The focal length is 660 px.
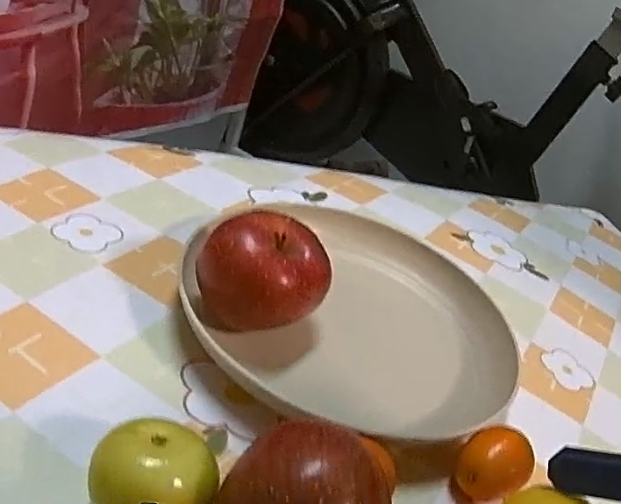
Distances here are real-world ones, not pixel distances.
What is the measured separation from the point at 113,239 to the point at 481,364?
0.233 m

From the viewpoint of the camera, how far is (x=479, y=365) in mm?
375

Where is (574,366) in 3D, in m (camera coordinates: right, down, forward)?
(0.185, 0.073, 0.426)

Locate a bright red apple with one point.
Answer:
(263, 273)

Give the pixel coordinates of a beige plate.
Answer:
(428, 335)

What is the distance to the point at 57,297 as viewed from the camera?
331mm

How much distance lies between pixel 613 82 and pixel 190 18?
803 millimetres

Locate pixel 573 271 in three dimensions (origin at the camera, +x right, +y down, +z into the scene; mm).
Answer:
(235, 10, 556)

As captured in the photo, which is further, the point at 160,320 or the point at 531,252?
the point at 531,252

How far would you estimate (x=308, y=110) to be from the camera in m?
1.504

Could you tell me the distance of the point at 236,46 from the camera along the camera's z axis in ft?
4.303

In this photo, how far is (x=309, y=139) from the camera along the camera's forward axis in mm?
1535

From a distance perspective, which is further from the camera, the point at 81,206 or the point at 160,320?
the point at 81,206

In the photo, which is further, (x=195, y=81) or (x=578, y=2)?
(x=578, y=2)

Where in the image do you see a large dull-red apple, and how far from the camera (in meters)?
(301, 501), 0.197 meters

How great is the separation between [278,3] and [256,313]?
116.7 centimetres

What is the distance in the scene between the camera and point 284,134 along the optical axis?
1.556 metres

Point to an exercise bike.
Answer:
[428,63]

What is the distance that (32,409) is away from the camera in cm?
26.3

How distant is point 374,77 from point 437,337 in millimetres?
1100

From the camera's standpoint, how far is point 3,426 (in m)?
0.251
